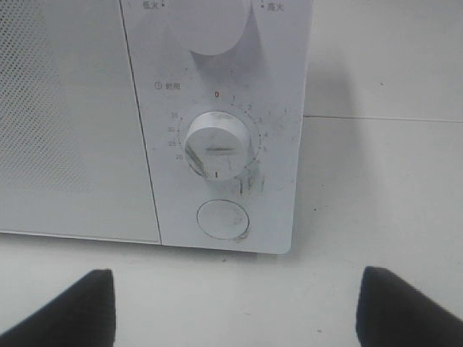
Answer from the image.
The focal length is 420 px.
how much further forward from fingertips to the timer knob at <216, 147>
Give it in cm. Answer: 12.4 centimeters.
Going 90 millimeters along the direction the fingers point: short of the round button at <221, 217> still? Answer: Yes.
